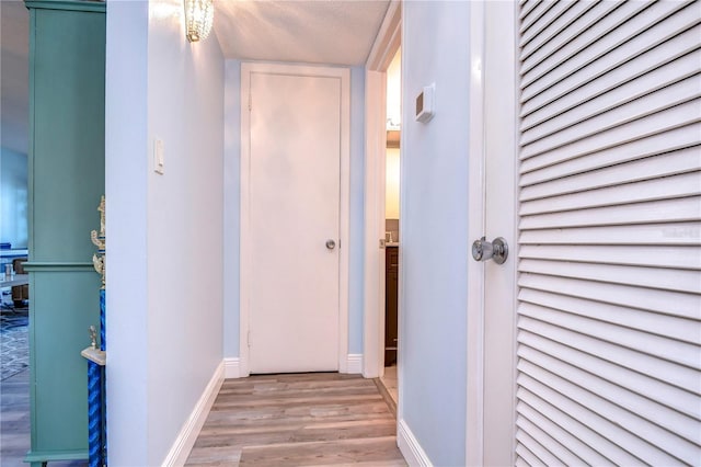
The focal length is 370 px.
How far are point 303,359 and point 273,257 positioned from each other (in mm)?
781

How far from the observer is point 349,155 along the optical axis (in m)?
2.78

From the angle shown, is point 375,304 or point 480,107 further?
point 375,304

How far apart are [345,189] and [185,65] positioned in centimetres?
137

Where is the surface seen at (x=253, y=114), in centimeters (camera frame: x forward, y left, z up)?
(270, 70, 86)

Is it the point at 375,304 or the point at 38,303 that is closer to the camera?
the point at 38,303

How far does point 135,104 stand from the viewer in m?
1.19

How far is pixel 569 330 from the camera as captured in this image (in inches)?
27.5

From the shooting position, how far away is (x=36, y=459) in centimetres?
150

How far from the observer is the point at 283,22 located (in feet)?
7.14

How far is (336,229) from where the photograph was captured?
278cm

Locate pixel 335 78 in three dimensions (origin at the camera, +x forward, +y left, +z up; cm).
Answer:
(278, 11, 115)

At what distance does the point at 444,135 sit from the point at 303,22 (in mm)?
1375

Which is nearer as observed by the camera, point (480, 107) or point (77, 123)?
point (480, 107)

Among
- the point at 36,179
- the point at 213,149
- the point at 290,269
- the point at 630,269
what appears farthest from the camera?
the point at 290,269

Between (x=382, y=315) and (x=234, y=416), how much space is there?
3.74 feet

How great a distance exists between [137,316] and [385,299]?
1850mm

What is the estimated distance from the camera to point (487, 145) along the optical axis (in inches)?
39.5

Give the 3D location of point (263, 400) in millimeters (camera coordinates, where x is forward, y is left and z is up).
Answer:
(2279, 529, -1015)

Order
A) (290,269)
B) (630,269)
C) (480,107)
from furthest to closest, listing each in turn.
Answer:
(290,269) > (480,107) > (630,269)

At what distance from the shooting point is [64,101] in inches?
57.6

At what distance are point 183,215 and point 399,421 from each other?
137 centimetres

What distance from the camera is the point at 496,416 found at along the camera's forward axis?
3.10 ft
